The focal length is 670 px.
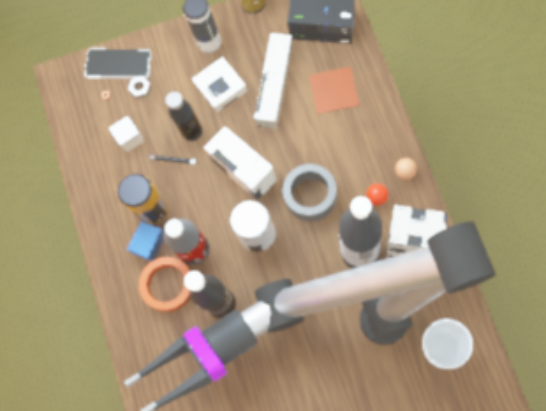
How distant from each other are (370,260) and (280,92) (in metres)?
0.410

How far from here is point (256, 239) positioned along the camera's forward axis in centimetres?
126.9

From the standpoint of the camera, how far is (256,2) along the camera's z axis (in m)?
1.488

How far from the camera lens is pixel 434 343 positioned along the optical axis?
125.9 centimetres

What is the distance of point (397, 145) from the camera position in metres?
1.395

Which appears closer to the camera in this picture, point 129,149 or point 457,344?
point 457,344

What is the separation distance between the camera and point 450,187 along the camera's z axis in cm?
210.1

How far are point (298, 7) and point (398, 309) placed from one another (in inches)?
27.56

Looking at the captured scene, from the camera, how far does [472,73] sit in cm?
221.0

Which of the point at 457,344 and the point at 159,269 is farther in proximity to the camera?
the point at 159,269

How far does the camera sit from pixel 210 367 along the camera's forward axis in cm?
115.2

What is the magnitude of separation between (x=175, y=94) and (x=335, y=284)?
1.663ft

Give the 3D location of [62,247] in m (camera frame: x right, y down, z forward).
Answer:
(-0.666, 0.138, 2.195)

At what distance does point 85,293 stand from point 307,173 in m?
1.070

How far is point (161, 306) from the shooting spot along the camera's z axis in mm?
1327

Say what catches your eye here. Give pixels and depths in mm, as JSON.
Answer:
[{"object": "bottle", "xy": [184, 117], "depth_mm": 1353}, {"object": "box", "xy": [219, 85], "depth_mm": 1453}, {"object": "tile", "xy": [333, 90], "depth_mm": 1447}]

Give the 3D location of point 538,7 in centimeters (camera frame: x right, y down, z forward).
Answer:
(88.8, -65.8, 225.4)
